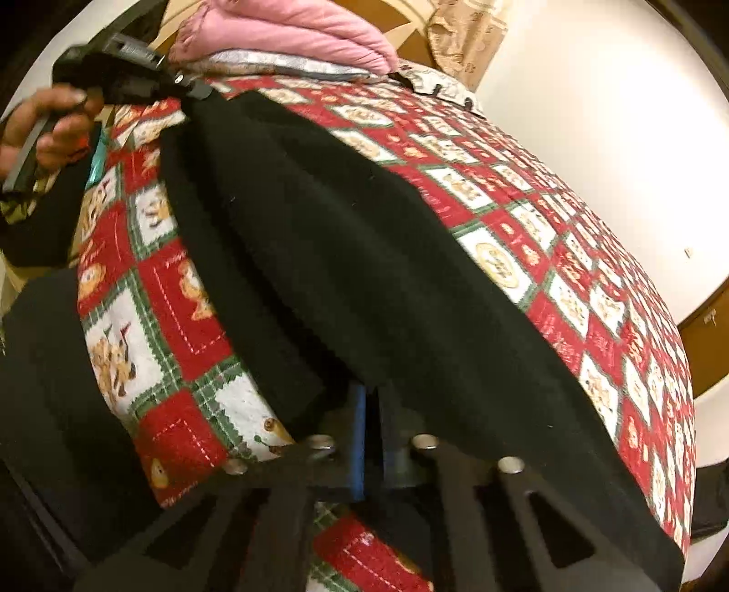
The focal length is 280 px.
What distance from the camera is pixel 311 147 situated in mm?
195

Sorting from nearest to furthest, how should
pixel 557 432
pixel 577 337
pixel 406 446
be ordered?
pixel 406 446 → pixel 557 432 → pixel 577 337

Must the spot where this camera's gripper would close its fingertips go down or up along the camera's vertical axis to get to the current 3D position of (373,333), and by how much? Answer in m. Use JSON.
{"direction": "up", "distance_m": 0.027}

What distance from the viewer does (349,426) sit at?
8.7cm

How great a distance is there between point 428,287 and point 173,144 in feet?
0.902

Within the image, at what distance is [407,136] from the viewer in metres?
0.355

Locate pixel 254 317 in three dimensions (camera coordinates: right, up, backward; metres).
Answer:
(-0.057, -0.002, -0.134)

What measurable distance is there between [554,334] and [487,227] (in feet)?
0.419

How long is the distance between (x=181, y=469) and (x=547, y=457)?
0.190 meters

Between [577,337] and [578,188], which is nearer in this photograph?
[577,337]

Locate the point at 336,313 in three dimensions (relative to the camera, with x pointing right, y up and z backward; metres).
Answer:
(-0.014, 0.000, -0.132)

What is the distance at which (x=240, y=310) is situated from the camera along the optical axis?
0.136 metres

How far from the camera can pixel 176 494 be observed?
3.41 inches

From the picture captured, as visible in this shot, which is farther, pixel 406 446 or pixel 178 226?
pixel 178 226

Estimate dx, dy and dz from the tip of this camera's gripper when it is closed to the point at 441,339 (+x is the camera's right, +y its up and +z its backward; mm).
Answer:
(35, 24, -3)

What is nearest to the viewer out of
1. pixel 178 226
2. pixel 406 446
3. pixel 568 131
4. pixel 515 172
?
pixel 406 446

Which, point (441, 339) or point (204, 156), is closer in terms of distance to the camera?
point (441, 339)

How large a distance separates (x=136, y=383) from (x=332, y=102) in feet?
1.482

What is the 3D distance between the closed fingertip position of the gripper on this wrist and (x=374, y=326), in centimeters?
3.1

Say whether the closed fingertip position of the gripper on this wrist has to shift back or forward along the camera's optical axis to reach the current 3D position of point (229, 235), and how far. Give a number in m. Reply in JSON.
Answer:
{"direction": "forward", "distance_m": 0.027}

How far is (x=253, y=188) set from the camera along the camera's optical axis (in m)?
0.146

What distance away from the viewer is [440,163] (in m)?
0.330

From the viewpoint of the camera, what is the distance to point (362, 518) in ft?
0.335

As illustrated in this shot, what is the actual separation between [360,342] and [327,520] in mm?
85

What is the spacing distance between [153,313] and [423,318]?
0.499 feet

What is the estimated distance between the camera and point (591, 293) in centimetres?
32.3

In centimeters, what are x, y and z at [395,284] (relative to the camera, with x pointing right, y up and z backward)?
(1.4, 1.4, -14.0)
